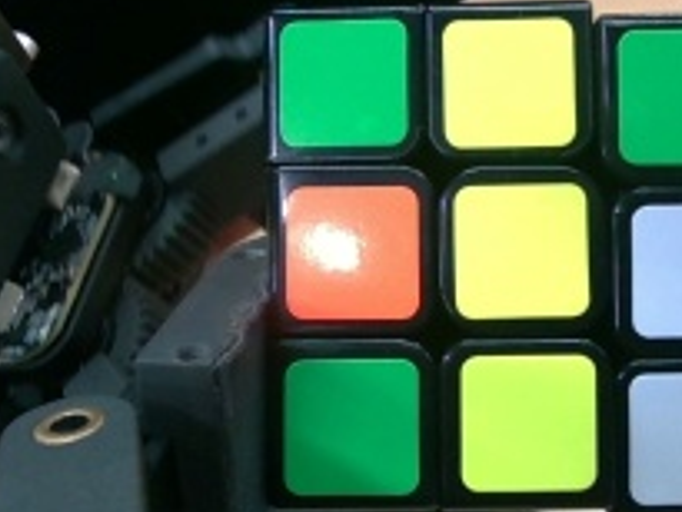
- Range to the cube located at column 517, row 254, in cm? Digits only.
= 7.6
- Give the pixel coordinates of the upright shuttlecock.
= no upright shuttlecock visible
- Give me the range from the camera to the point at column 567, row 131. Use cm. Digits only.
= 7.6
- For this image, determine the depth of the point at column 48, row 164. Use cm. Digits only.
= 14.1
